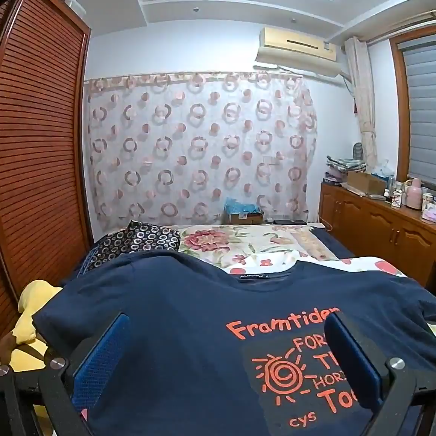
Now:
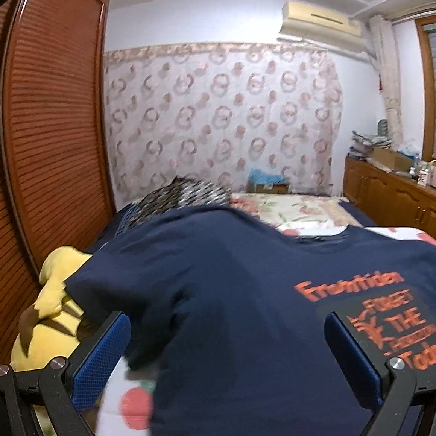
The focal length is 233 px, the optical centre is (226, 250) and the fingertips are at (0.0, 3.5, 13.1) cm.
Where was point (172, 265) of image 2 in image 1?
[114, 307]
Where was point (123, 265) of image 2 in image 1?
[78, 305]
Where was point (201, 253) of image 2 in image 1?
[139, 297]
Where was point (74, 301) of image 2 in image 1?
[39, 332]
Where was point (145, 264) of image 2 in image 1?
[94, 305]
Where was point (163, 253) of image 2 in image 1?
[109, 296]
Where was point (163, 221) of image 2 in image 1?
[114, 266]
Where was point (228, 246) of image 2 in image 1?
[165, 290]
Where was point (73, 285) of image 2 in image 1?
[39, 320]
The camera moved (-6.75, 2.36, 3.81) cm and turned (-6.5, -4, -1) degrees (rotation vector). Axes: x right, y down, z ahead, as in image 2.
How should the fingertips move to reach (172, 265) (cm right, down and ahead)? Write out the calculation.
Same point in image 1: (114, 307)
Lens distortion: too large to triangulate
Depth by eye ≈ 24.2 cm
Right of the camera ≈ -5.8 cm
Down from the camera ≈ 1.6 cm
Offset = (right, down, depth) − fingertips = (-5.8, 1.6, 24.2) − (0.0, 3.5, 13.1) = (-5.8, -1.9, 11.1) cm
Between the fingers? no
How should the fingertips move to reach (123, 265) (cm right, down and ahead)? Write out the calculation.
Same point in image 1: (78, 305)
Lens distortion: too large to triangulate
Depth by eye ≈ 24.6 cm
Right of the camera ≈ -11.7 cm
Down from the camera ≈ 1.7 cm
Offset = (right, down, depth) − fingertips = (-11.7, 1.7, 24.6) − (0.0, 3.5, 13.1) = (-11.7, -1.8, 11.5) cm
Between the fingers? no
